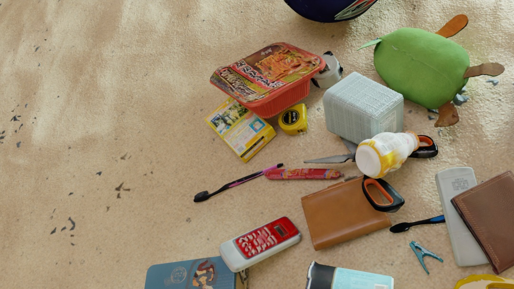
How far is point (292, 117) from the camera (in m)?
0.830
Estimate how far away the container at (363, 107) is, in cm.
74.8
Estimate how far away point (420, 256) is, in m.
0.656
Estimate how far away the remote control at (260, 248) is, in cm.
71.7
